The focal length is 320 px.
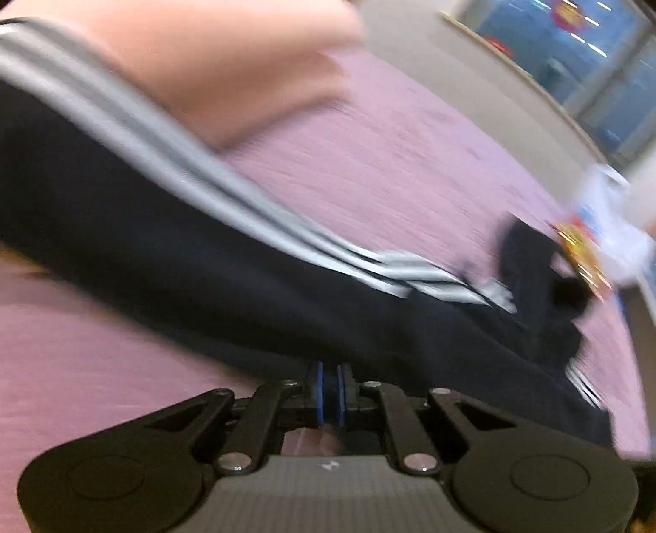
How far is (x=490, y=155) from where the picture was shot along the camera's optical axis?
88.2 centimetres

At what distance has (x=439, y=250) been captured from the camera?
0.40m

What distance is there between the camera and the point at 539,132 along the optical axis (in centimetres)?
148.6

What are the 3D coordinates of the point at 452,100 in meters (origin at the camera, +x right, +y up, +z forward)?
(0.738, 1.006, 1.594)

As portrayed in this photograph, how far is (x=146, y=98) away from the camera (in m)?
0.15

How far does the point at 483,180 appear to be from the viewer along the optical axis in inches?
26.45

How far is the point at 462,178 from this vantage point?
60.3 centimetres

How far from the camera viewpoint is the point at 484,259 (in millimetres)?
444

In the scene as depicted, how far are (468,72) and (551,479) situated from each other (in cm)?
201.3

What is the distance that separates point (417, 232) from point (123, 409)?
1.208ft

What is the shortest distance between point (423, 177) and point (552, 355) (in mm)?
352

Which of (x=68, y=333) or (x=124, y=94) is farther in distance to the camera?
(x=68, y=333)

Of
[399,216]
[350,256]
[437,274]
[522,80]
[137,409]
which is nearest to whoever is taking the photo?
[137,409]

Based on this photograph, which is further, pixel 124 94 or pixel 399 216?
pixel 399 216

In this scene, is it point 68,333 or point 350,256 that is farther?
point 350,256

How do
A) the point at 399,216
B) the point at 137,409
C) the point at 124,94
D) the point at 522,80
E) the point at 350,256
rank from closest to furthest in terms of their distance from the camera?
the point at 124,94
the point at 137,409
the point at 350,256
the point at 399,216
the point at 522,80

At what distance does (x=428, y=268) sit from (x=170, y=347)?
26.3cm

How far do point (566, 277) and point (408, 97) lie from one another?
0.69 meters

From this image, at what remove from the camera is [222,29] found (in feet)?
0.66

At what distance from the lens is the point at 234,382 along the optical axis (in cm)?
18.2

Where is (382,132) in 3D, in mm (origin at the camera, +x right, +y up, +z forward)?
(101, 252, 549)

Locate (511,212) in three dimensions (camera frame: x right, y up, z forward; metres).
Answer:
(0.431, 0.133, 0.647)

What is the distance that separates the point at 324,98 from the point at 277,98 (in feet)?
0.56
